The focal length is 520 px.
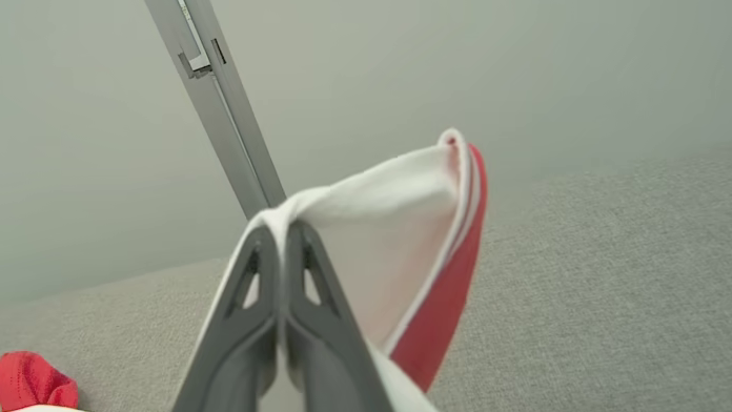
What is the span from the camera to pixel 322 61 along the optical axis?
2.157 feet

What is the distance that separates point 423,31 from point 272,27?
0.183m

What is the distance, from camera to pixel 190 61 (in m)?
0.630

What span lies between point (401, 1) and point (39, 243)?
62.9 cm

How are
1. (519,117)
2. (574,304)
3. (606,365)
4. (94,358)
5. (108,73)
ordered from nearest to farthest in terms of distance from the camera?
(606,365) → (574,304) → (94,358) → (108,73) → (519,117)

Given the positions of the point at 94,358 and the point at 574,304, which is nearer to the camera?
the point at 574,304

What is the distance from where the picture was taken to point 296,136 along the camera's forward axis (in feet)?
2.315

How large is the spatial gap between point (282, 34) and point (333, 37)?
0.209 ft

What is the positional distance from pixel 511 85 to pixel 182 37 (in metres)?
0.418

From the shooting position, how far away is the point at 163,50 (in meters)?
0.616

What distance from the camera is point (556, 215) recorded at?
15.17 inches

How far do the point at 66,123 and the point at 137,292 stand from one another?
345 mm

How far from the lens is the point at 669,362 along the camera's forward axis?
26.9 centimetres

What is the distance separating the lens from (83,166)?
0.677 meters

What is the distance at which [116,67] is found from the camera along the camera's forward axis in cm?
61.7

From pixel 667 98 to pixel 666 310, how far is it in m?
0.523

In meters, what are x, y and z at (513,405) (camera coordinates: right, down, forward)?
(0.068, 0.094, 0.264)

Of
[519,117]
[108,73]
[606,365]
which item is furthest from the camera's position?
[519,117]

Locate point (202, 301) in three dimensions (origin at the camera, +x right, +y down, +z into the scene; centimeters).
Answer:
(-12.8, 7.6, 39.9)

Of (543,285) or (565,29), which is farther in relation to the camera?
(565,29)

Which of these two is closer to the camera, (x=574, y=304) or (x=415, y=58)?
(x=574, y=304)

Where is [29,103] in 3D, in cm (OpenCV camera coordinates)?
(-44.6, -13.8, 62.4)

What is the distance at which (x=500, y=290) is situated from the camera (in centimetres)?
33.2
